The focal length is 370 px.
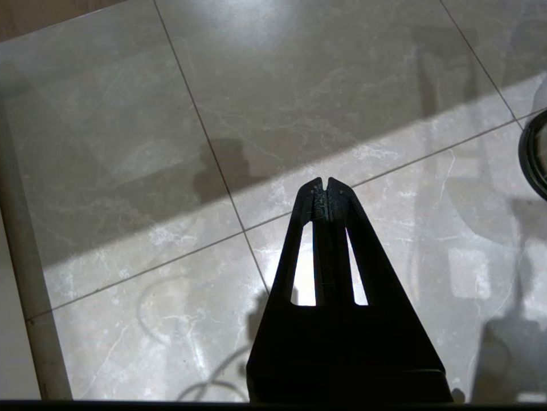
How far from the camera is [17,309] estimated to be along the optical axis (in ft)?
1.896

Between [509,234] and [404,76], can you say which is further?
[404,76]

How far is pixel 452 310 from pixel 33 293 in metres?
0.756

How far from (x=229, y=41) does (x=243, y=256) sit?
0.477 metres

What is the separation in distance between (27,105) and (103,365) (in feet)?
1.815

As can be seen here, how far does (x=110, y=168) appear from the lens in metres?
0.753

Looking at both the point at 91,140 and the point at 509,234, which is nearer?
the point at 509,234

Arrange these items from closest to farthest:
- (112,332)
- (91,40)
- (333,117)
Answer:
(112,332), (333,117), (91,40)

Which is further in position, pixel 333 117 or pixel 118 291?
pixel 333 117

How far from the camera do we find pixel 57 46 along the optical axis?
0.843 metres

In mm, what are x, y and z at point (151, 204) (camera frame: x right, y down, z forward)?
(-235, -3, 729)

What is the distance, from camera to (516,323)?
63.7 cm

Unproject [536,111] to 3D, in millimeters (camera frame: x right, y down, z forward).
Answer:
(550, -197, 751)

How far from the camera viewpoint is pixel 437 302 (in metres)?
0.655

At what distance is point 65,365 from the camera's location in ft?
2.146

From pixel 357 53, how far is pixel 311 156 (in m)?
0.266

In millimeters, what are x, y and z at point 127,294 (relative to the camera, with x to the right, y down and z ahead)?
(-263, 160, 683)

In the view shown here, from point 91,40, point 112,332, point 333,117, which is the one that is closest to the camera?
point 112,332

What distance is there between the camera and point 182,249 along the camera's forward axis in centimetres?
70.1

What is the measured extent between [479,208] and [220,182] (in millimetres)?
505

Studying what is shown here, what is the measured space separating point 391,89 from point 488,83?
0.691 ft

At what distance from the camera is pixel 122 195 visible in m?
0.736

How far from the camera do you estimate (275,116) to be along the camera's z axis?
2.536ft
